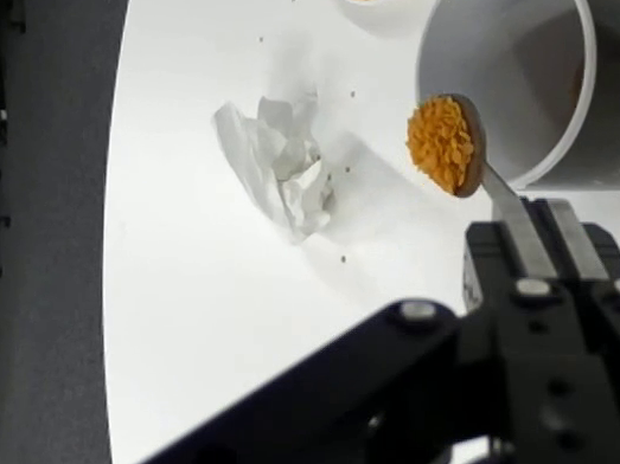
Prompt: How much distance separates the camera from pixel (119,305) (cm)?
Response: 90.9 centimetres

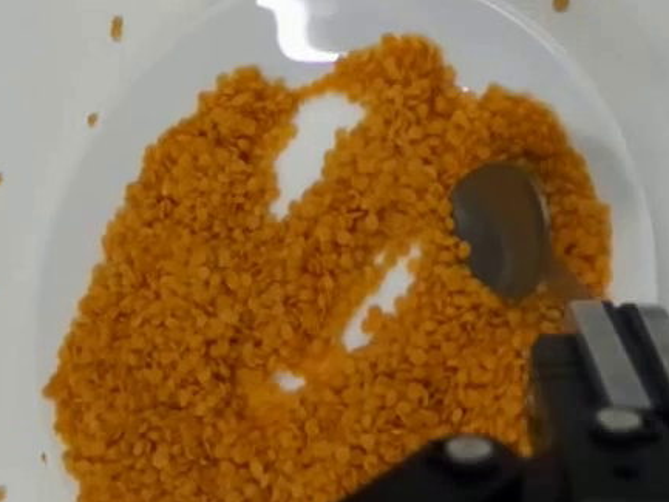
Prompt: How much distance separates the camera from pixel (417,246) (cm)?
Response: 28.4 centimetres

